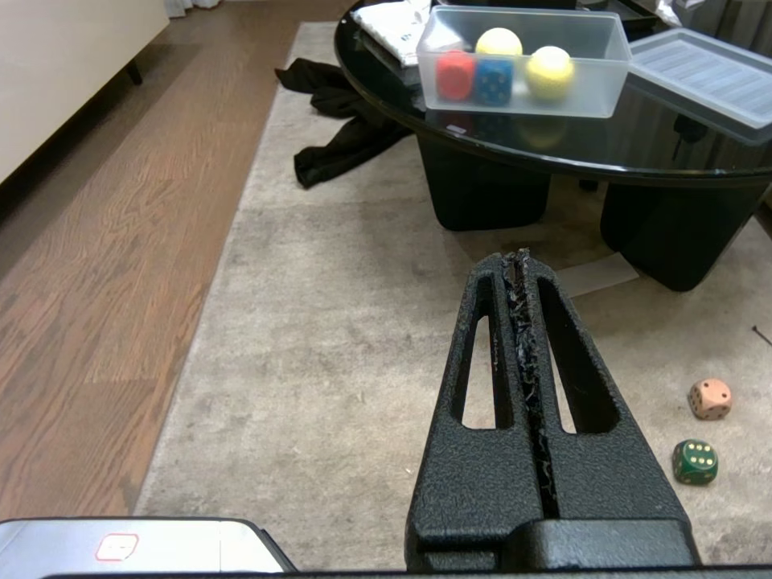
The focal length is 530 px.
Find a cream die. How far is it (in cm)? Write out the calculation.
Position in the image: (710, 399)
Opposite edges: (689, 405), (731, 394)
Size in pixels = √((731 - 689)² + (405 - 394)²) = 43 px
Physical size ≈ 6.3 cm
Distance from the camera = focal length · physical size / size in pixels = 530 · 6.3 / 43 = 77.7 cm
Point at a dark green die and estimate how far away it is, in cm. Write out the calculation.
Position in the image: (696, 461)
Opposite edges: (695, 439), (695, 485)
Size in pixels = 485 - 439 = 46 px
Physical size ≈ 6.4 cm
Distance from the camera = focal length · physical size / size in pixels = 530 · 6.4 / 46 = 73.7 cm
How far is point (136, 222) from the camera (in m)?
1.171
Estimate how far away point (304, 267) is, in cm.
106.3
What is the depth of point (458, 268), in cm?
105.8
